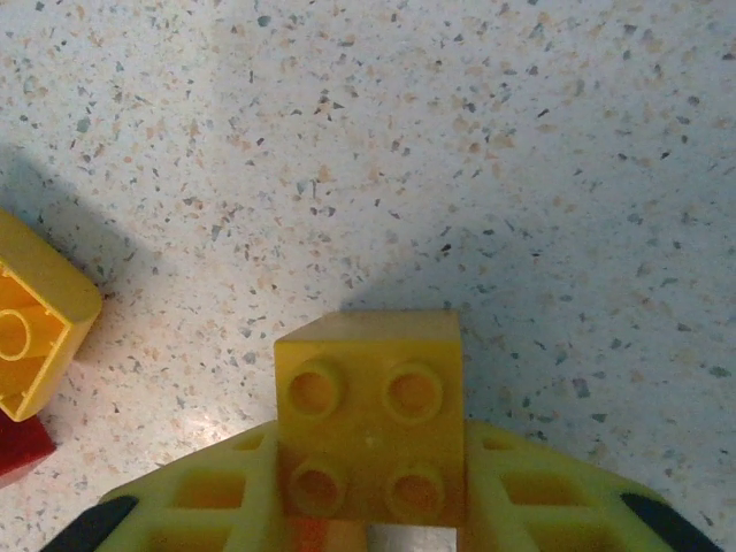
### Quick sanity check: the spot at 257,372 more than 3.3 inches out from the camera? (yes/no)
yes

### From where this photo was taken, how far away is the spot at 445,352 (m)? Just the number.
0.073

